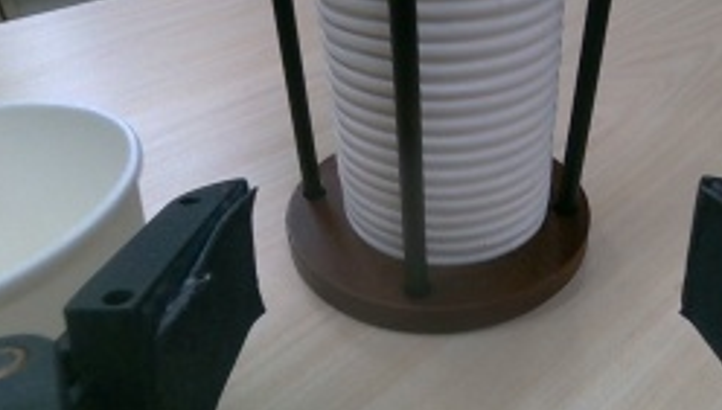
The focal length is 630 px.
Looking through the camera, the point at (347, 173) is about 204 millimeters away.
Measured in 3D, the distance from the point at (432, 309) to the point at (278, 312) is 51 millimeters.
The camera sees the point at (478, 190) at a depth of 183 millimeters.
